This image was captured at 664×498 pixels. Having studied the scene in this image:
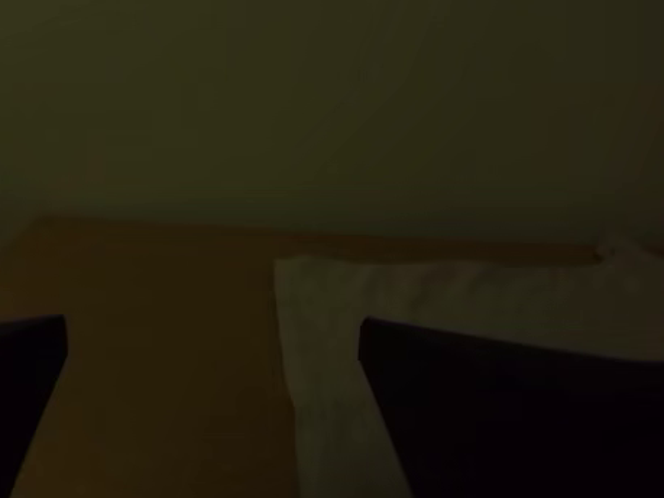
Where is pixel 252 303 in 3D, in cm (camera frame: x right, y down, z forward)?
(-6.3, 4.4, 40.1)

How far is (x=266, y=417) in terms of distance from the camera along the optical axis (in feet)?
0.922

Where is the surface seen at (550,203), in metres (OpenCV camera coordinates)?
(0.312, -0.056, 0.657)

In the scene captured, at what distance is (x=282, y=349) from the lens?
0.346 meters

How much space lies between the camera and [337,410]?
0.293 meters

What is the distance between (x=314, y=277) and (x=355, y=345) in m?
0.109

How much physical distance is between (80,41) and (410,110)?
1.268 feet

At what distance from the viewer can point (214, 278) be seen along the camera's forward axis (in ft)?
1.417

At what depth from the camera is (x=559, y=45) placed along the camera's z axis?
1.879 ft

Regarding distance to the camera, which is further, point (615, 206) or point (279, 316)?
point (615, 206)

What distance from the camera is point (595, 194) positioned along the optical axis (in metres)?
0.668

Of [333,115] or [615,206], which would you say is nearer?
[333,115]

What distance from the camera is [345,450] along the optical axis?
262mm

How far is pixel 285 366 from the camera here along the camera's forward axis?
328 mm

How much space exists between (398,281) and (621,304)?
0.816 ft

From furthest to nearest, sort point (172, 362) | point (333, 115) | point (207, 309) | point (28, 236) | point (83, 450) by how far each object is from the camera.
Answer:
1. point (333, 115)
2. point (28, 236)
3. point (207, 309)
4. point (172, 362)
5. point (83, 450)

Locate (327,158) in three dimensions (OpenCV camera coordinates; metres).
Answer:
(-0.004, -0.104, 0.574)

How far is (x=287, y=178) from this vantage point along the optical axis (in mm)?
575

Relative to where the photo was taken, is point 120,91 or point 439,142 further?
point 439,142

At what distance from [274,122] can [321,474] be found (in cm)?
40.2

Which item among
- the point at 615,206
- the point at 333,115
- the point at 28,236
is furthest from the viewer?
the point at 615,206

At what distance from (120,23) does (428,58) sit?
0.353 metres

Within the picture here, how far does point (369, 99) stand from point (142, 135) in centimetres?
26.2
